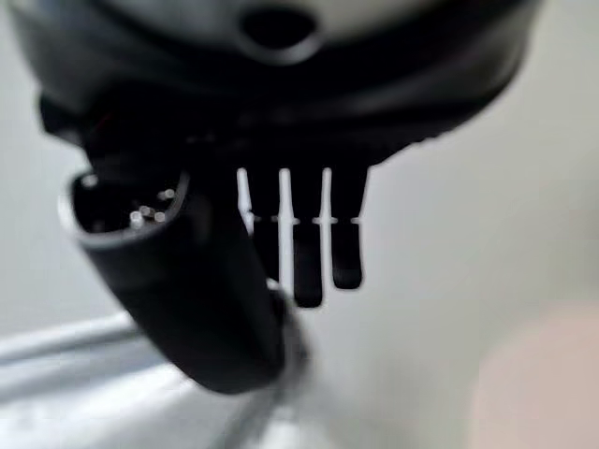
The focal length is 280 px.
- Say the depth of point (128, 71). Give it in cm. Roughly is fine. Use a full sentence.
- Point (128, 71) sits 5 centimeters from the camera.
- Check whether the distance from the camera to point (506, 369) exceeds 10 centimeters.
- Yes.
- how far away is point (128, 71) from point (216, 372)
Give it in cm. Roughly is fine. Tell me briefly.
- Straight-line distance, point (216, 372) to point (128, 71): 8 centimeters.
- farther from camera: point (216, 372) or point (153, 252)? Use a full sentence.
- In this photo, of point (216, 372) and point (153, 252), the more distant one is point (216, 372).
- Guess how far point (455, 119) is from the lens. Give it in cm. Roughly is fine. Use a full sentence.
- In this image, the depth of point (455, 119) is roughly 7 centimeters.
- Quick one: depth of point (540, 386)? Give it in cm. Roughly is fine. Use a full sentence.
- The estimated depth of point (540, 386) from the camera is 18 centimeters.
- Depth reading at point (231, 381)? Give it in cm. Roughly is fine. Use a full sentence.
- The image puts point (231, 381) at a depth of 9 centimeters.
